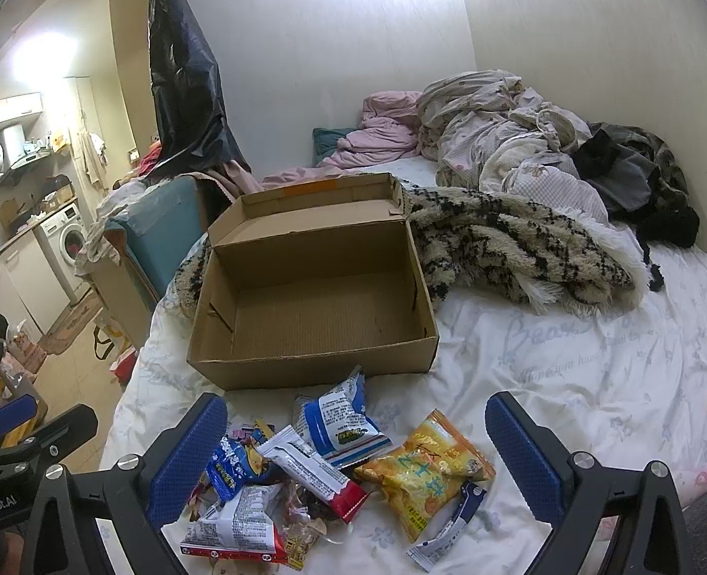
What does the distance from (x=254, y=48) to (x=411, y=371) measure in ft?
5.99

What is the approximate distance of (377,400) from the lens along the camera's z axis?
0.34m

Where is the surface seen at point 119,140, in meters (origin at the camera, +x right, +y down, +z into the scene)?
(-2.684, -1.739, 2.550)

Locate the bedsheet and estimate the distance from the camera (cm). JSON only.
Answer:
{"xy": [598, 375], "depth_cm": 27.6}

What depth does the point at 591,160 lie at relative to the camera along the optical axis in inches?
24.44

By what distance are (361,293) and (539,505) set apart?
415mm

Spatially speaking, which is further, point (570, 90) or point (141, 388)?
point (570, 90)

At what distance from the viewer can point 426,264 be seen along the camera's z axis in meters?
0.46

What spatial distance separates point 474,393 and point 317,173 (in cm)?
125.1

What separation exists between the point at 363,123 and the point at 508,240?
4.483 ft

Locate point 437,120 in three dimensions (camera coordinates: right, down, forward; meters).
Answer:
(0.361, -0.737, 1.199)

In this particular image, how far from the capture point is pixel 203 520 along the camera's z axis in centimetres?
18.4

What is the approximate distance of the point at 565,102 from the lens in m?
0.88

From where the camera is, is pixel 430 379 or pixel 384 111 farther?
pixel 384 111

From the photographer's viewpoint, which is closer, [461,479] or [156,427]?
[461,479]

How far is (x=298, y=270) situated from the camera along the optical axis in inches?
18.65

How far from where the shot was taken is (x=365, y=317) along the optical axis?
0.44 meters

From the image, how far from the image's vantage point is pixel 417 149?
146.2cm
